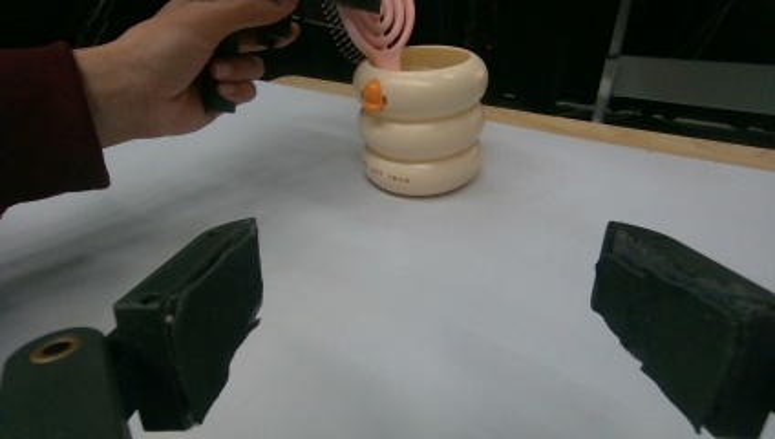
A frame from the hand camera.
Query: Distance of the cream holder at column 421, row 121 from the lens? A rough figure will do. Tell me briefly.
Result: Around 29 centimeters.
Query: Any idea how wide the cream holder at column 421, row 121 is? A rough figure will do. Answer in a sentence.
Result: It's about 10 centimeters across.
